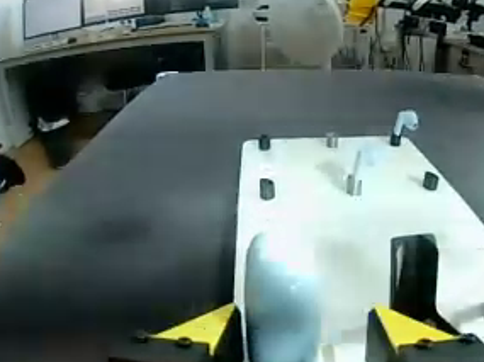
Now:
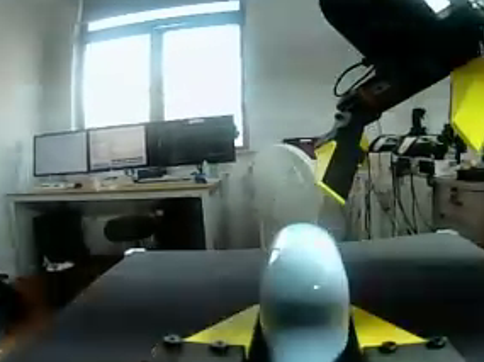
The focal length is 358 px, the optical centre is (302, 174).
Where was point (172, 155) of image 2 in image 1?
[172, 3]
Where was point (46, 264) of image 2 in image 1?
[41, 125]
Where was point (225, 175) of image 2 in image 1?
[227, 21]
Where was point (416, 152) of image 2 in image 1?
[428, 12]
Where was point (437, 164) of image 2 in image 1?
[449, 26]
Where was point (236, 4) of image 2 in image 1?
out of view
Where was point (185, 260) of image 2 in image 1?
[228, 78]
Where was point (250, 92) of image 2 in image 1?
out of view
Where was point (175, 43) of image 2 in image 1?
out of view
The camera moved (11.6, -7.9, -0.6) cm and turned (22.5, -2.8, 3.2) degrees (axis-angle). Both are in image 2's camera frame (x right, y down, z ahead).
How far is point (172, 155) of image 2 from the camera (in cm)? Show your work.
Match in image 1: (172, 3)
Lens distortion: too large to triangulate
Depth ~ 245.1 cm
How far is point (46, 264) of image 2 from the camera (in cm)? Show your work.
Match in image 1: (41, 125)
Lens distortion: too large to triangulate
Depth ~ 176.3 cm
